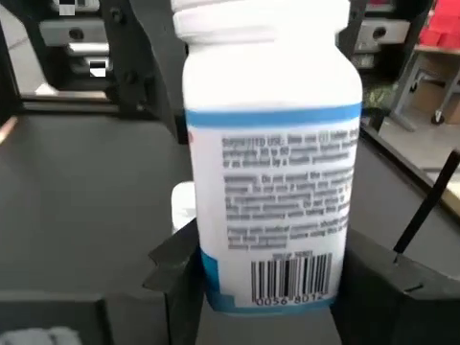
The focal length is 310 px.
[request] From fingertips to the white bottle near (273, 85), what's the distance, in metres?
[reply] 0.057
